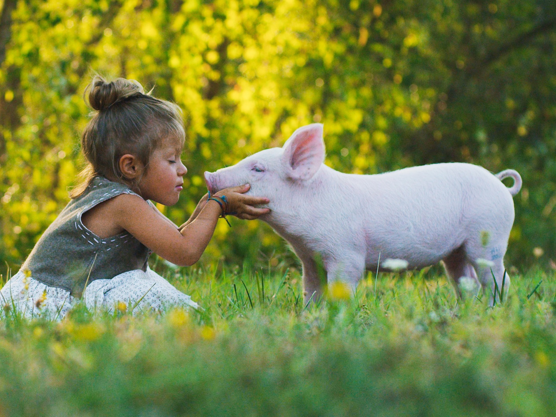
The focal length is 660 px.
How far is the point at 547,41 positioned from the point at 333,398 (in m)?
11.0

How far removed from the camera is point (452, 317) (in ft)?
8.21

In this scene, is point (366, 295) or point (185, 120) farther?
point (185, 120)

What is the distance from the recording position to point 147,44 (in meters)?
6.58

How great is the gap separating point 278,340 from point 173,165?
1.67 m

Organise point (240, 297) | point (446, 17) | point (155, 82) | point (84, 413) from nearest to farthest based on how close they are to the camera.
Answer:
point (84, 413) → point (240, 297) → point (155, 82) → point (446, 17)

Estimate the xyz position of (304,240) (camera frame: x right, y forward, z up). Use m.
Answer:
(0.13, 3.14, -0.15)

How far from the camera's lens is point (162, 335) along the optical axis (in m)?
2.00

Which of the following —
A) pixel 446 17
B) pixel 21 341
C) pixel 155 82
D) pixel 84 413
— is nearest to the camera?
pixel 84 413

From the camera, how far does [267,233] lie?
22.6ft

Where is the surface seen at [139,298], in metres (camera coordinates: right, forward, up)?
(-0.67, 3.19, -0.44)

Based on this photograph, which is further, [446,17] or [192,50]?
[446,17]

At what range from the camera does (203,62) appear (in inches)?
272

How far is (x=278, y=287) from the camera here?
3.29 meters

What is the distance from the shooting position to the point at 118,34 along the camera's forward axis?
7667 millimetres

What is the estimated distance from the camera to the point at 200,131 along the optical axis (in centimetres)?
659

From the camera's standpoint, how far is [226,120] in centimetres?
692

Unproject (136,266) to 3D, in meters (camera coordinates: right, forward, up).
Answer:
(-0.76, 3.51, -0.31)

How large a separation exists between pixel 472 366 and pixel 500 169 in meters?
6.78

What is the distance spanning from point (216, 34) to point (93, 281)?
429 centimetres

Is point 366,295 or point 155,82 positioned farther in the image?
point 155,82

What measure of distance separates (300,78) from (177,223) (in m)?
2.26

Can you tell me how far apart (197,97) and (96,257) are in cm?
384
